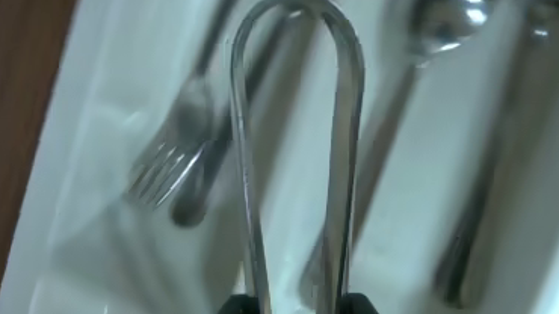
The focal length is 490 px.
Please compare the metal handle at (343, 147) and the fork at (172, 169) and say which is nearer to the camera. Should be the metal handle.
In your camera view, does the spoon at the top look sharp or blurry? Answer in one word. Blurry
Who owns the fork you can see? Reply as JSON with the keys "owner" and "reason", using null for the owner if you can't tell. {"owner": null, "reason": "The photo can't show who owns the fork."}
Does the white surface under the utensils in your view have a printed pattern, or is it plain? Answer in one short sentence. The white surface is plain, with no printed pattern visible.
